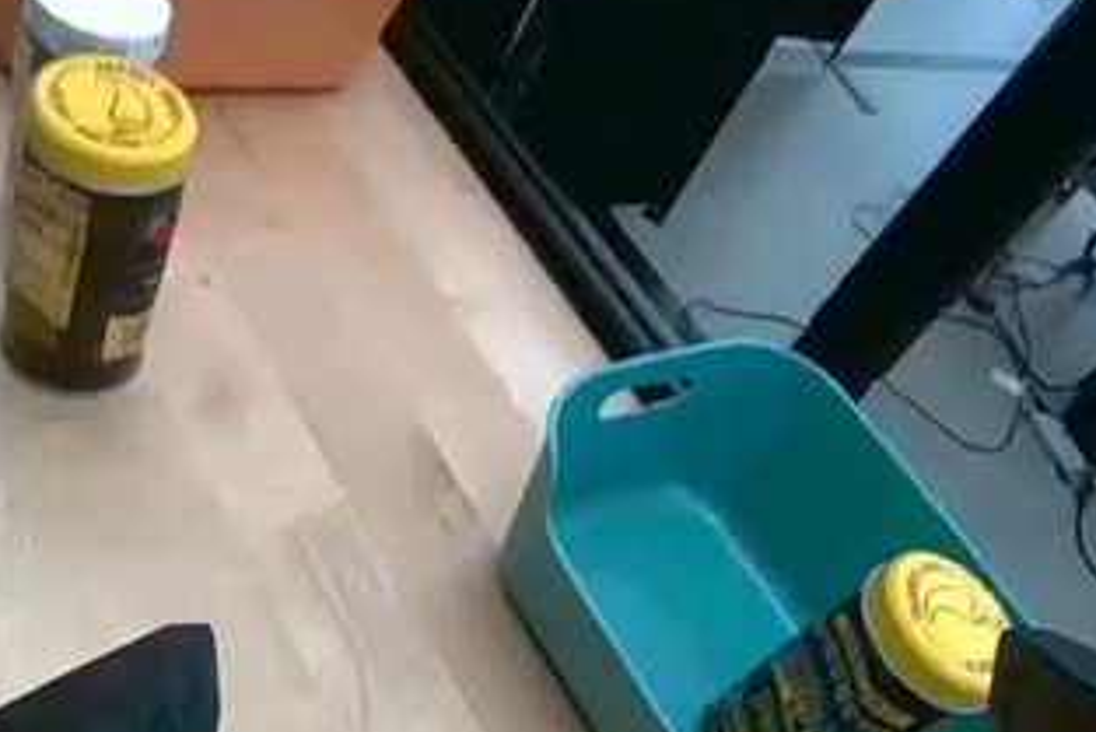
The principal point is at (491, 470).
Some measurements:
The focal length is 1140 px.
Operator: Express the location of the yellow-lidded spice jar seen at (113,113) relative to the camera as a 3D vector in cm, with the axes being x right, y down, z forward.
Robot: [-11.3, -10.5, 33.1]
